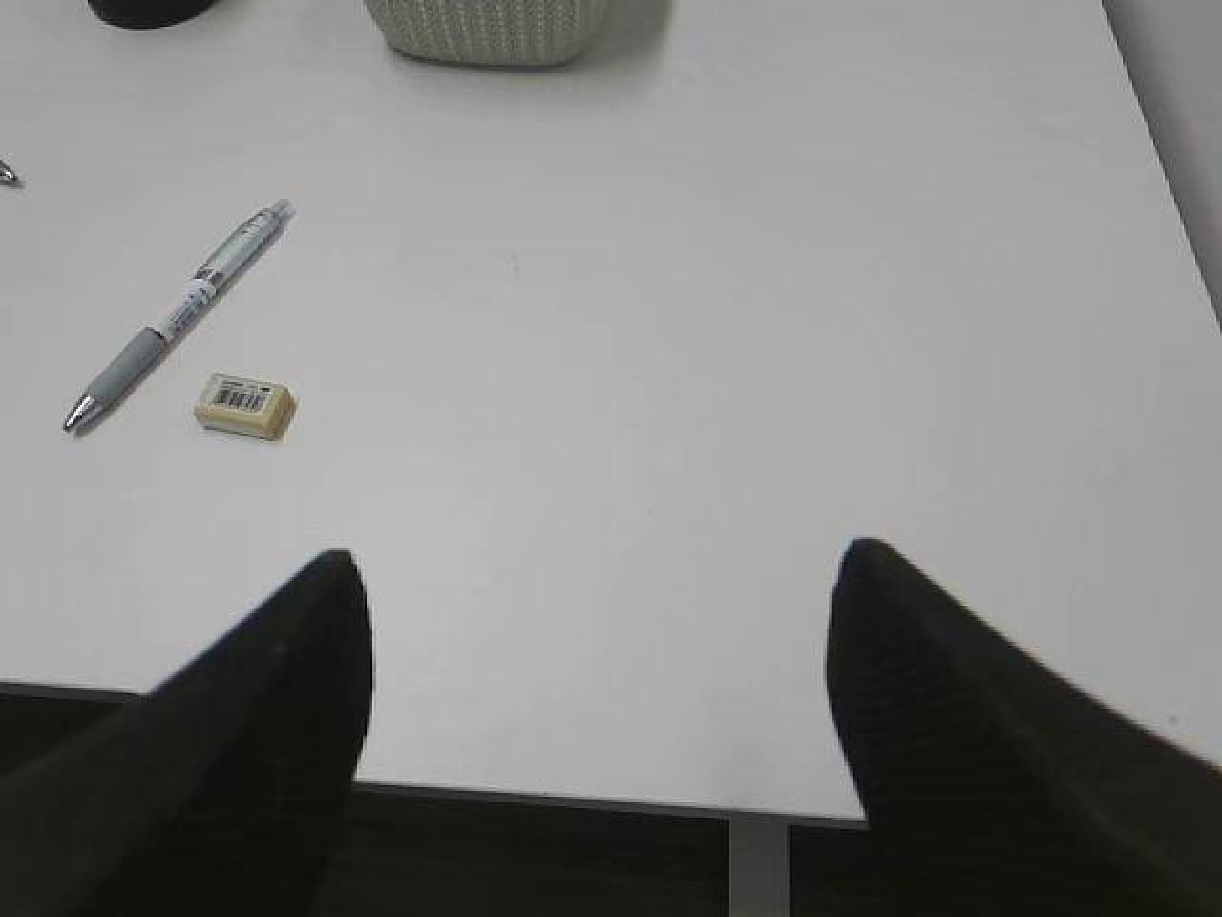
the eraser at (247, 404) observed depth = 38 centimetres.
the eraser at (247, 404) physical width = 2 centimetres.
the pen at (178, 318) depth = 41 centimetres.
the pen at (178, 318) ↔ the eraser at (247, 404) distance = 6 centimetres.
